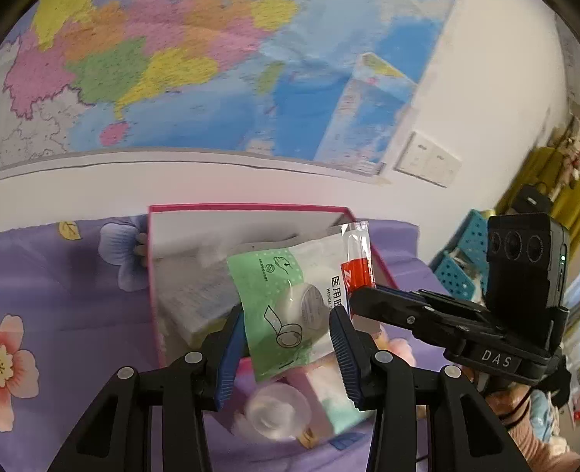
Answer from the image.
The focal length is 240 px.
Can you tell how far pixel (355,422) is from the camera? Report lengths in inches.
7.0 in
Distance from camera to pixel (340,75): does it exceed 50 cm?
no
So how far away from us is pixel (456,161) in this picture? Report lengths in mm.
469 mm
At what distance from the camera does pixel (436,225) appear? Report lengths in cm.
67.0 cm
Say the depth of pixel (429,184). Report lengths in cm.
49.9 cm
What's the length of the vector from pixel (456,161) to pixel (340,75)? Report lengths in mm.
410 mm
